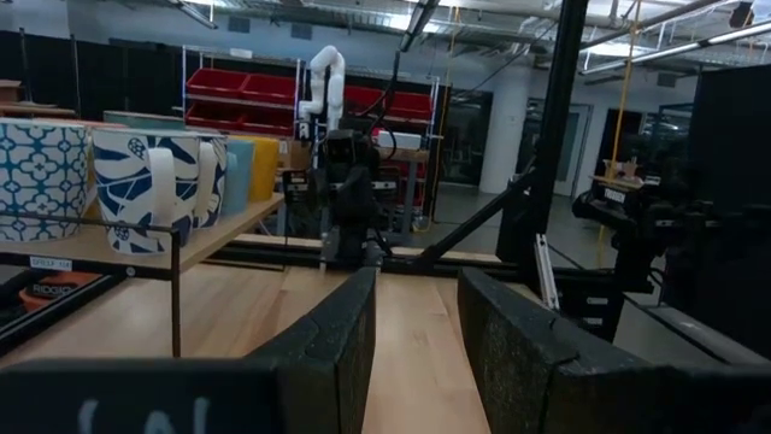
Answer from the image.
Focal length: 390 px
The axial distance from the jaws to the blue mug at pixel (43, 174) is 0.23m.
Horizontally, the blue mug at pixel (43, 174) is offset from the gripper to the left.
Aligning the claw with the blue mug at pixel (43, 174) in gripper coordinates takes 0.31m left and 0.02m down.
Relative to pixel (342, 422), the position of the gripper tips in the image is higher.
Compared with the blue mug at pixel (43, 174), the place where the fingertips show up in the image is lower.
